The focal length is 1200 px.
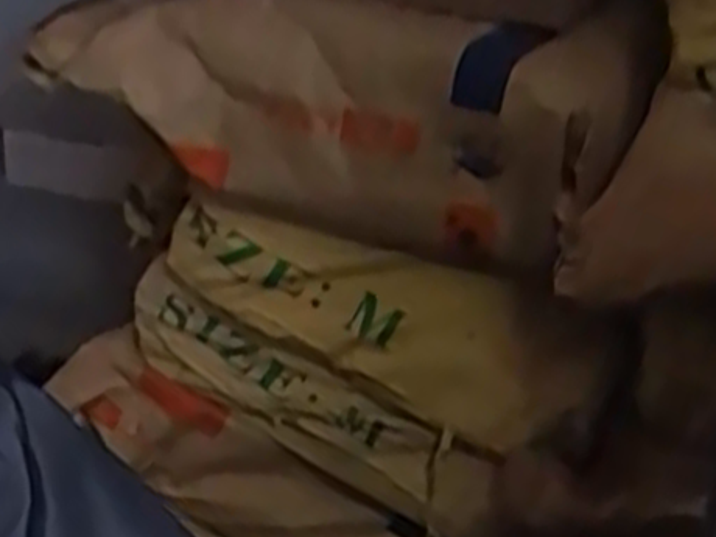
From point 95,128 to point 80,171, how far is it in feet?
0.280

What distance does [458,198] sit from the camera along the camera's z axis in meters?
0.991

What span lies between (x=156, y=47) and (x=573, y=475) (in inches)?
20.68

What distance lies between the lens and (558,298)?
929mm

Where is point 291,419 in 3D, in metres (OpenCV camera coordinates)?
(-0.067, 0.154, 1.220)

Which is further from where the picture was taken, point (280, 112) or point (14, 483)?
point (280, 112)

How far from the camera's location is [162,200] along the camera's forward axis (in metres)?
1.337

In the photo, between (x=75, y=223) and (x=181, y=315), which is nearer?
(x=181, y=315)

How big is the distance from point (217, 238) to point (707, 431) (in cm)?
47.5

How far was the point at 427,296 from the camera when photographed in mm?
1054

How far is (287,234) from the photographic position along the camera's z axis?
112.4 cm

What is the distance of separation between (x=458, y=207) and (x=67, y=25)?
419 mm

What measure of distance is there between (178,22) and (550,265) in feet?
1.279

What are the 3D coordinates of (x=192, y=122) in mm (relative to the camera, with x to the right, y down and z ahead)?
(-145, -128, 1051)

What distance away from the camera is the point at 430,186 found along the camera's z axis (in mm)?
1004

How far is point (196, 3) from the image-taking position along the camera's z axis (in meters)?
1.046

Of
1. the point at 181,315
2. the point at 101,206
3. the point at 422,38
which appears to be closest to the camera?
the point at 422,38

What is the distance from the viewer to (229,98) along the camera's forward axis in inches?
41.14

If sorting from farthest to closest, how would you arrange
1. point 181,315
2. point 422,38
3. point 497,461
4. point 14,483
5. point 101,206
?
point 101,206
point 181,315
point 497,461
point 422,38
point 14,483

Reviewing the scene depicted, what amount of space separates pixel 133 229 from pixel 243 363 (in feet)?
0.882

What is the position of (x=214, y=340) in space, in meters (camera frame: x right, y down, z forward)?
(-0.148, 0.073, 1.228)

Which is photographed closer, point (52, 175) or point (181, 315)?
point (181, 315)

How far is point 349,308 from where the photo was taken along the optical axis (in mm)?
1105
